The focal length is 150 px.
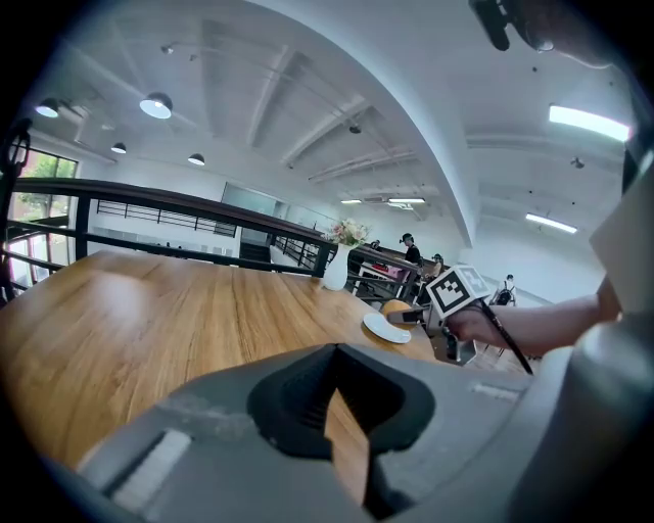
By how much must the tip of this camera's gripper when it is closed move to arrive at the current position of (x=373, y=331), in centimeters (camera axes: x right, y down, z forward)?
(10.9, 12.8, 27.6)

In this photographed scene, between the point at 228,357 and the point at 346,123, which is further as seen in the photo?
the point at 346,123

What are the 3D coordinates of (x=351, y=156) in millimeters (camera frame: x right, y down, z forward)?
(590, -2996, 3777)

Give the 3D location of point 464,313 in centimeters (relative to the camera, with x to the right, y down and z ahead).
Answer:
(19.9, 7.3, 18.0)

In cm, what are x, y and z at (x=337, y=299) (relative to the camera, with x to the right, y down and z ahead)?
(3.0, 13.5, 56.9)

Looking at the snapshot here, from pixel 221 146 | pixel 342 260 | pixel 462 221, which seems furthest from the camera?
pixel 221 146

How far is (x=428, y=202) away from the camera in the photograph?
4.034 m

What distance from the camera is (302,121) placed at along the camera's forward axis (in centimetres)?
291.9

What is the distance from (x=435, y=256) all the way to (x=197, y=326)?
5.000 m

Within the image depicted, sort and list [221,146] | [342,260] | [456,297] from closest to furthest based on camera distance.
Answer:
[456,297]
[342,260]
[221,146]

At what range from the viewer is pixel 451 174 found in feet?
4.977

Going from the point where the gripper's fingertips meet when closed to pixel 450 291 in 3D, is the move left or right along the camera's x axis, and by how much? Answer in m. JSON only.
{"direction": "right", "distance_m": 0.170}

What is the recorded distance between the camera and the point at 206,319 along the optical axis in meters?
0.241

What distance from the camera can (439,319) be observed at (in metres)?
0.213

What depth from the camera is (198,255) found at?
1.731 feet

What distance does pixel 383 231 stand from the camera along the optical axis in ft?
17.336

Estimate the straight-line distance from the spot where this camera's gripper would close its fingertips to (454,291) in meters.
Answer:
0.190

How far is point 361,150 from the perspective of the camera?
11.069 feet

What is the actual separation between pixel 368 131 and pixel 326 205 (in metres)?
3.421

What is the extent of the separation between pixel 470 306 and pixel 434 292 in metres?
0.060

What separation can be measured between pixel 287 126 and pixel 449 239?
5.598 meters

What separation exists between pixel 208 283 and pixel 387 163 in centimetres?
430.9

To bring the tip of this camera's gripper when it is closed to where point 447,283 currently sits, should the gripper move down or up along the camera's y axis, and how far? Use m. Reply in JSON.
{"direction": "up", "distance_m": 0.024}

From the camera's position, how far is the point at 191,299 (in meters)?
0.269

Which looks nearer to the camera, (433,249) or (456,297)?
(456,297)

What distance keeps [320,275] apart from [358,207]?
18.880ft

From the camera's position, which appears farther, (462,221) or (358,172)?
(358,172)
